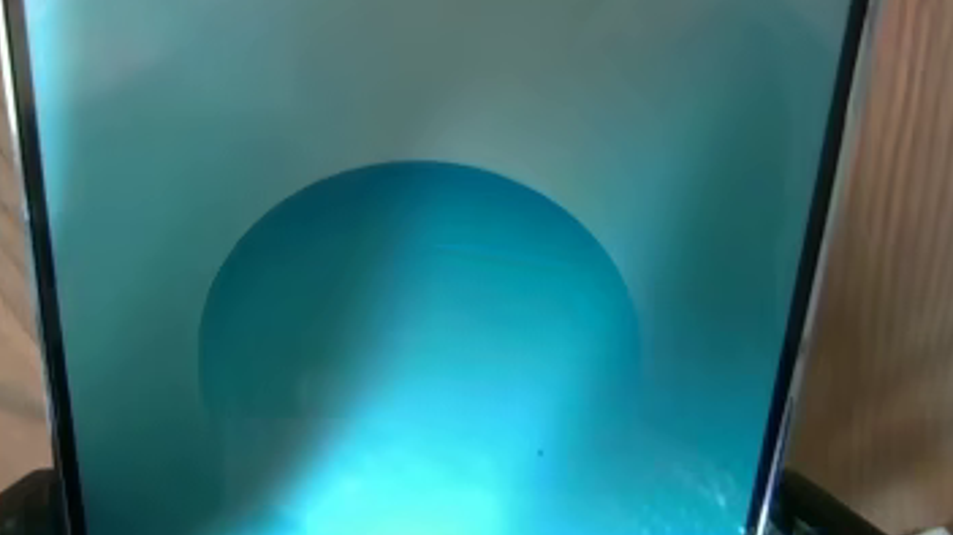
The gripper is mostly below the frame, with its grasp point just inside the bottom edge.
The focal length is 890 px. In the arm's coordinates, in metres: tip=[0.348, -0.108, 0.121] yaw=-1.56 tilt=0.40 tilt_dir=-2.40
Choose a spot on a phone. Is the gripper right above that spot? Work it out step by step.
Phone: at (433, 66)
Where the gripper would land: (392, 525)
Error right in the picture ~ 0.008 m
Error up in the picture ~ 0.047 m
Picture right, in the arm's axes = (cos(yaw), sin(yaw)) = (cos(-1.56), sin(-1.56)) = (0.011, -1.000)
Picture up, in the arm's axes = (-sin(yaw), cos(yaw)) = (1.000, 0.011)
Move = error right * picture right + error up * picture up = 0.008 * (0.011, -1.000) + 0.047 * (1.000, 0.011) = (0.047, -0.007) m
Target = tip + move = (0.348, -0.108) + (0.047, -0.007) = (0.395, -0.115) m
Distance to move = sqrt(0.047**2 + (-0.007)**2) = 0.048 m
Lined up (within 0.02 m)? 0.048 >= 0.02, so no
